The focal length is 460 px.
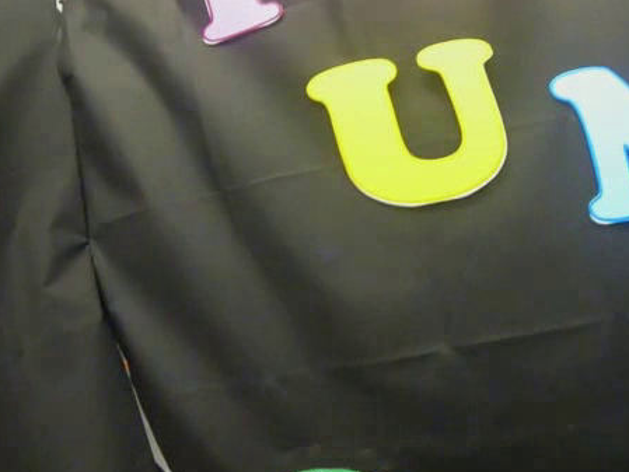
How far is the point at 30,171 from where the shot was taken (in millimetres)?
759

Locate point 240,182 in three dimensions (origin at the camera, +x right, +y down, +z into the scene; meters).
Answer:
(-0.131, -0.112, 0.812)

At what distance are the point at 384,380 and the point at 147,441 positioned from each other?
469 millimetres

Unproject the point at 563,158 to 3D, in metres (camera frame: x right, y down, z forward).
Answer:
(0.414, -0.167, 0.685)

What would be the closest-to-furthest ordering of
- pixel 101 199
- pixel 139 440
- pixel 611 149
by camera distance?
1. pixel 611 149
2. pixel 139 440
3. pixel 101 199

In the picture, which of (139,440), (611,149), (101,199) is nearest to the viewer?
(611,149)

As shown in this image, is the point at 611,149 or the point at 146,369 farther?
the point at 146,369

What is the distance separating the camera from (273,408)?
0.773 metres

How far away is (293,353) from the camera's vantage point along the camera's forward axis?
0.784 m

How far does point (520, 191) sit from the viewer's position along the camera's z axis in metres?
0.719

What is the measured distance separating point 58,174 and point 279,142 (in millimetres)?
433

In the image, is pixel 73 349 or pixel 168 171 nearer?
pixel 73 349

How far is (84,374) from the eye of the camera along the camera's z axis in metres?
0.695

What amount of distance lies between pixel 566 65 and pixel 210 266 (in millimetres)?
754

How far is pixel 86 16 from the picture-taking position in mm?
872

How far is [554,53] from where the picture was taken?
666 mm

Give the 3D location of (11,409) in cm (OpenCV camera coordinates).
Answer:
(-50.3, 30.2, 58.4)

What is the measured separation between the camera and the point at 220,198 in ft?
2.671

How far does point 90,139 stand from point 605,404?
1.132 metres

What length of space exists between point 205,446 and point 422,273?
0.541m

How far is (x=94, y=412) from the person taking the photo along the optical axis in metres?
0.681

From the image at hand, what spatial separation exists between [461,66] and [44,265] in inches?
32.72
